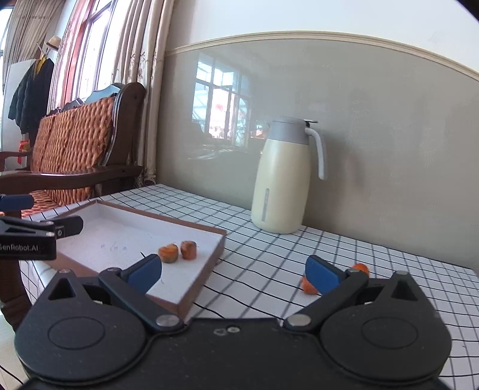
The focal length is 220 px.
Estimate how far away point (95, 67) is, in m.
1.238
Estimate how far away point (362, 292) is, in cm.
7.5
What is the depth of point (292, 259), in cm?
42.7
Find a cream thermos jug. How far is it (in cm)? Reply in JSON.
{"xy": [281, 187], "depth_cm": 50.1}
